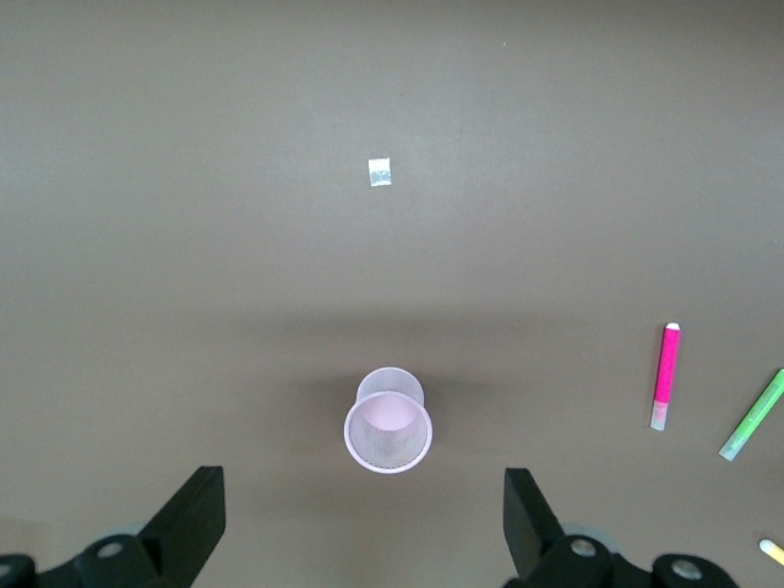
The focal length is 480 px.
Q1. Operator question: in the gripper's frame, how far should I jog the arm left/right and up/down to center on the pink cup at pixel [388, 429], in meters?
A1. 0.001 metres right and 0.130 metres down

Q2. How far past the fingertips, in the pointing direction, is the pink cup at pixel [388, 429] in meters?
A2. ~0.400 metres

